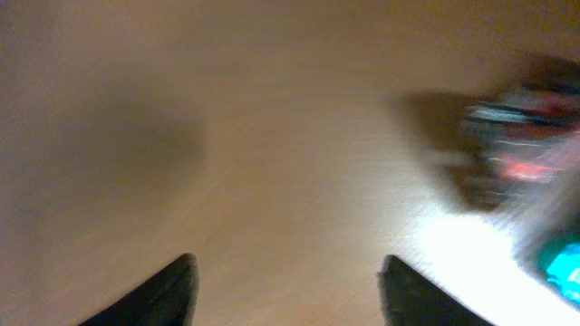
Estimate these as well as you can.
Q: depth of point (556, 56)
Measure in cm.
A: 19.8 cm
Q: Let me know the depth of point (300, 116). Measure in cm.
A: 19.8 cm
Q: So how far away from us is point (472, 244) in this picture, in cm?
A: 20.4 cm
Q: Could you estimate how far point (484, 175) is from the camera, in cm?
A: 20.2 cm
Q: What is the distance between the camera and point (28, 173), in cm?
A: 19.7 cm
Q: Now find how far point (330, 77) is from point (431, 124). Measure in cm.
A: 7.6 cm
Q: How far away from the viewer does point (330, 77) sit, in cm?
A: 19.7 cm
